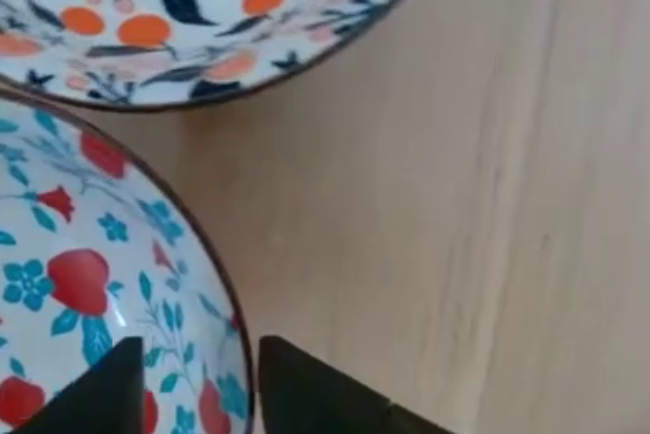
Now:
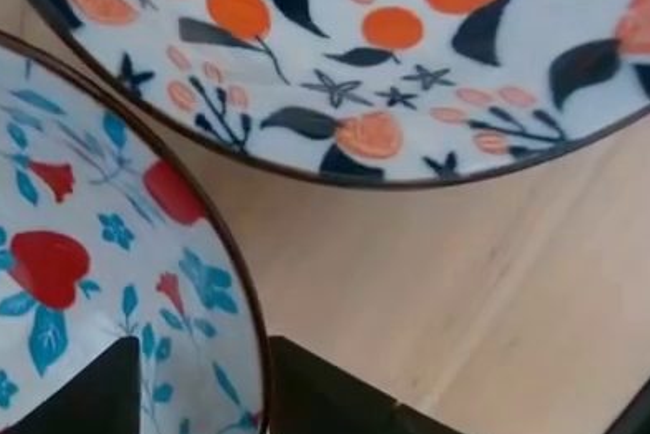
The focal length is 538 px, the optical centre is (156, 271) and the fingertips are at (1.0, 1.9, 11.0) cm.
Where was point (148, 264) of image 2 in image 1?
[144, 246]
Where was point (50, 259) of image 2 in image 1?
[80, 274]
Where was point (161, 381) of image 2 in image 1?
[185, 343]
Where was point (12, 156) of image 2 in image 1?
[23, 195]
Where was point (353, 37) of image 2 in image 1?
[236, 15]
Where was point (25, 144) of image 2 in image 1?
[27, 181]
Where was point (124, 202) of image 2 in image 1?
[108, 198]
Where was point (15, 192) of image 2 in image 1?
[37, 226]
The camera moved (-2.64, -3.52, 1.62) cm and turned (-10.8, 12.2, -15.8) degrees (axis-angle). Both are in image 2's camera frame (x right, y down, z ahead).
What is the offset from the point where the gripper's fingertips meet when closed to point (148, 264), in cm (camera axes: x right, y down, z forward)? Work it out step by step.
Same point in image 1: (144, 246)
Lens distortion: small
Corrected for the turn = (144, 246) rotated by (10.8, -12.2, 15.8) degrees = (49, 122)
Parallax in y = 122 − 264 = -142 px
Pixels from centre = 122 − 271 = -149 px
Depth = (focal length × move down − pixels from centre × move ahead) / parallax = (538 × (-3.52) − (-149) × 1.62) / (-142) = (-1893.76 − (-241.38)) / (-142) = -1652.38 / (-142) = 11.6 cm
Right of the camera = (x − centre x) × depth / focal length = (148 − 156) × 11.6 / 538 = -0.2 cm
Down from the camera = (y − centre y) × depth / focal length = (264 − 271) × 11.6 / 538 = -0.2 cm
From the fingertips = (right, down, depth) − fingertips = (-0.2, -0.2, 11.6) − (1.0, 1.9, 11.0) = (-1.2, -2.1, 0.6) cm
Would closing now pinch that exact spot? maybe
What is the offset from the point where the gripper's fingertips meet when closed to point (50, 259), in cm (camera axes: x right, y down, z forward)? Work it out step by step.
Same point in image 1: (80, 274)
Lens distortion: small
Corrected for the turn = (80, 274) rotated by (10.8, -12.2, 15.8) degrees = (-27, 130)
Parallax in y = 130 − 259 = -129 px
Pixels from centre = 130 − 271 = -141 px
Depth = (focal length × move down − pixels from centre × move ahead) / parallax = (538 × (-3.52) − (-141) × 1.62) / (-129) = (-1893.76 − (-228.42)) / (-129) = -1665.34 / (-129) = 12.9 cm
Right of the camera = (x − centre x) × depth / focal length = (50 − 156) × 12.9 / 538 = -2.5 cm
Down from the camera = (y − centre y) × depth / focal length = (259 − 271) × 12.9 / 538 = -0.3 cm
From the fingertips = (right, down, depth) − fingertips = (-2.5, -0.3, 12.9) − (1.0, 1.9, 11.0) = (-3.5, -2.2, 1.9) cm
Would closing now pinch that exact spot? no
